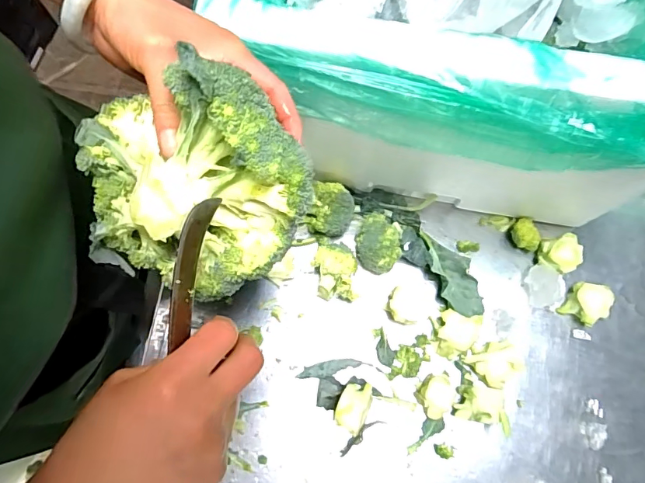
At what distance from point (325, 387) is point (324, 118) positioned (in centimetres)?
26.9

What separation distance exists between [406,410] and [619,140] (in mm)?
327

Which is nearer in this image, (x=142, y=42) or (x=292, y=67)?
(x=142, y=42)

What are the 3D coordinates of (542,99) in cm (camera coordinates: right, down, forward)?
(15.2, -9.8, 31.0)

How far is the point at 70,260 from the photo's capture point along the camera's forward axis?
0.891 feet

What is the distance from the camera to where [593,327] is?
0.506 metres

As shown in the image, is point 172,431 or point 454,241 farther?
point 454,241

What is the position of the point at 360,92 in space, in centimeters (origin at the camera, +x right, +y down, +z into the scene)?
(2.8, -10.9, 32.8)

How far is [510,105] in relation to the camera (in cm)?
31.1

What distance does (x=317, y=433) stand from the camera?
47.9cm

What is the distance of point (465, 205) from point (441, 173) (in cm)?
6.5

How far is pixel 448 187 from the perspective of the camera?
1.647 feet

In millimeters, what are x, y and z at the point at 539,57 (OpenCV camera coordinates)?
(145, -123, 300)

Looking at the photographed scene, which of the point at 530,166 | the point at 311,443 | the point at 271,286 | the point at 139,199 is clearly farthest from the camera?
the point at 271,286

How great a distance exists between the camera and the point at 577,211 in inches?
18.97

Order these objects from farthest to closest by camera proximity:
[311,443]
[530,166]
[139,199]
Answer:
[311,443] > [530,166] > [139,199]

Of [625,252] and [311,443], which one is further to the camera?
[625,252]

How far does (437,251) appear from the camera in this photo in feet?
1.738

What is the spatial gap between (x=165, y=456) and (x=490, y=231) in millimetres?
444

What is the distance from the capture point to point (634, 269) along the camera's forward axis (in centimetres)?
52.8

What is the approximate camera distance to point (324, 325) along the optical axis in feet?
1.689

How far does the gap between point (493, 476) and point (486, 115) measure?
36.9 centimetres

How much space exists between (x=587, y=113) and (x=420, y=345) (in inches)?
11.33
